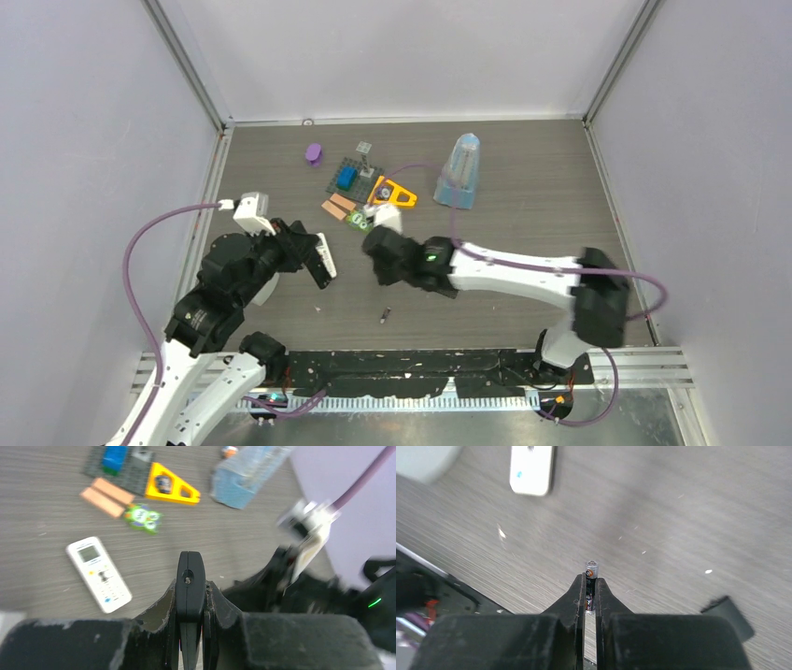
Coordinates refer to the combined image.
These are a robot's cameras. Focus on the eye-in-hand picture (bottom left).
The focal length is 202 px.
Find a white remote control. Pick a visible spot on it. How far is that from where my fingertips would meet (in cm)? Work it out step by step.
Where the fingertips would meet: at (193, 583), depth: about 14.9 cm
White remote control: at (98, 574), depth: about 33.4 cm
Forward = object depth - fingertip depth = 33.4 - 14.9 = 18.5 cm
Right of the fingertips: about -16.3 cm
Down from the fingertips: about 0.8 cm
Straight-line distance = sqrt(forward^2 + right^2 + down^2) = sqrt(18.5^2 + (-16.3)^2 + 0.8^2) = 24.7 cm
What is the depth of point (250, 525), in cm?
59.1
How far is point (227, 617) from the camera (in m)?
0.078
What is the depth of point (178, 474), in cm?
51.6
